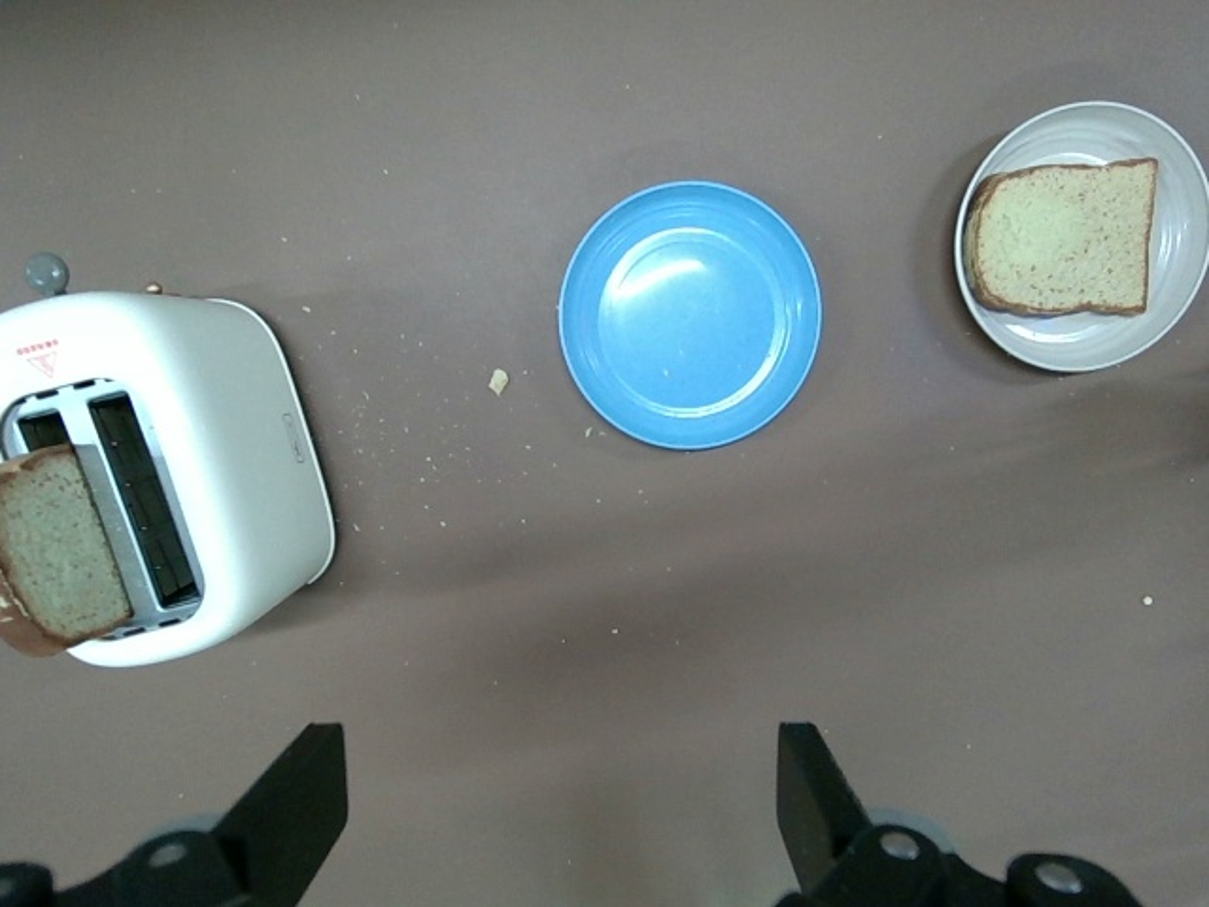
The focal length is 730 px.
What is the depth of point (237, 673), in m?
0.607
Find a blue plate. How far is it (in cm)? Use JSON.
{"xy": [690, 310], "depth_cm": 56.5}
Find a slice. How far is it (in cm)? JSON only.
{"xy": [1055, 231], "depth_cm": 54.9}
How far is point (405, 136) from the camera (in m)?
0.549
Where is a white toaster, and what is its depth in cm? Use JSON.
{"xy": [170, 392], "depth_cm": 41.7}
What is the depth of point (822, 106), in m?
0.555
